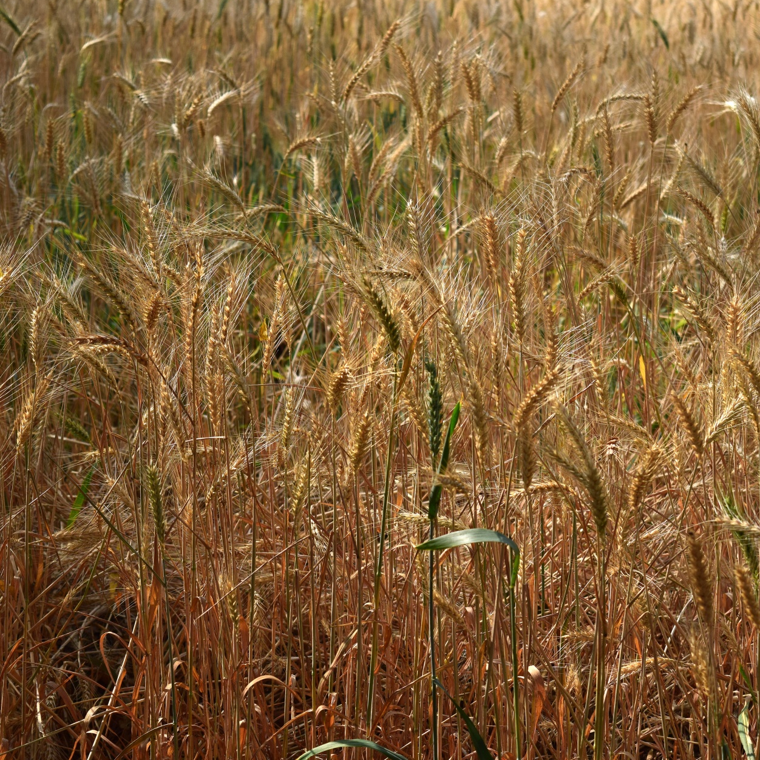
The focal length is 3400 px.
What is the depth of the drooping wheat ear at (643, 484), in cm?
285.1
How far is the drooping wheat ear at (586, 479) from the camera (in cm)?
280.7
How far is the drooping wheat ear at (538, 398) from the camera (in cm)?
283.4
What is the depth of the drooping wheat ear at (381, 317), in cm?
291.6
